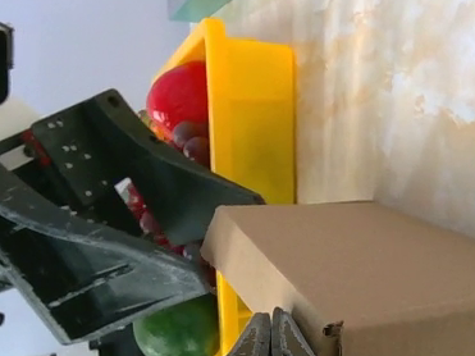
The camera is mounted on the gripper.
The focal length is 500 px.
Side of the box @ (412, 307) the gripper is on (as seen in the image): left
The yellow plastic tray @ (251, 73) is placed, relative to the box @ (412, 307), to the left in this shot.
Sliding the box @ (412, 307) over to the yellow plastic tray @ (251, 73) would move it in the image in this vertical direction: up.
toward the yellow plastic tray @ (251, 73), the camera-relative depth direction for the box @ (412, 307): farther
